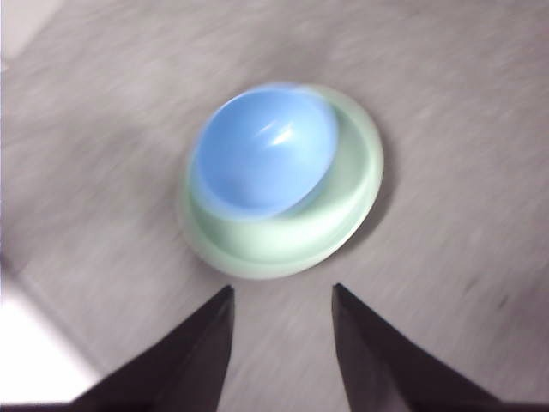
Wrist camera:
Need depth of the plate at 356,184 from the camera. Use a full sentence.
The estimated depth of the plate at 356,184 from the camera is 36.0 cm.
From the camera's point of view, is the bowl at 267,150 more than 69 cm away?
No
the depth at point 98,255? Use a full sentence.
The estimated depth of point 98,255 from the camera is 43.2 cm.
